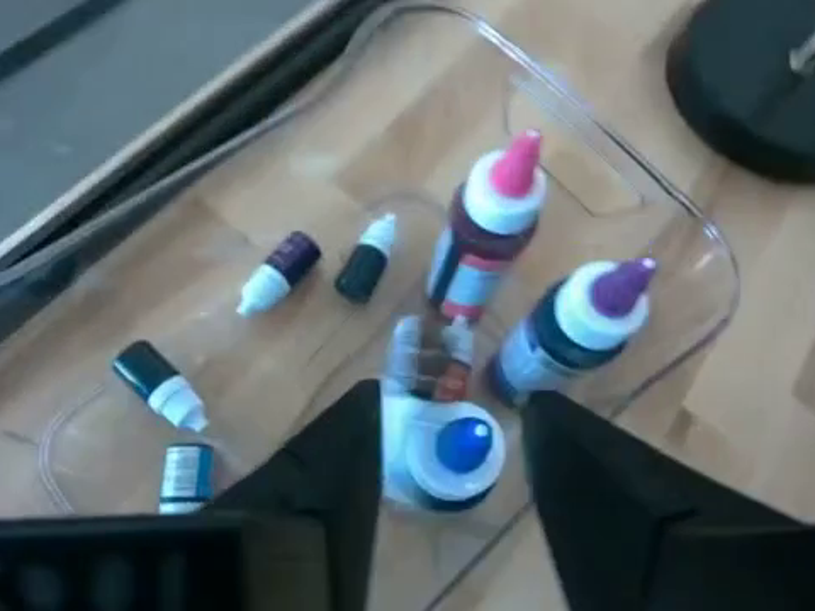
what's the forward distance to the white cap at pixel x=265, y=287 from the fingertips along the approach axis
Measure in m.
0.152 m
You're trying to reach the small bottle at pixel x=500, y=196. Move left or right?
Right
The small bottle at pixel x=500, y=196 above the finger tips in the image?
Yes
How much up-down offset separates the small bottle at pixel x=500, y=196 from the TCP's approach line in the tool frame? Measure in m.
0.029 m up
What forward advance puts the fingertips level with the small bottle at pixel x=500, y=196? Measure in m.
0.091 m
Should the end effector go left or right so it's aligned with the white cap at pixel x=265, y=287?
Left
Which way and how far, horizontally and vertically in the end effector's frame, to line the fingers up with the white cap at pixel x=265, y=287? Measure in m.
0.079 m left / 0.023 m down
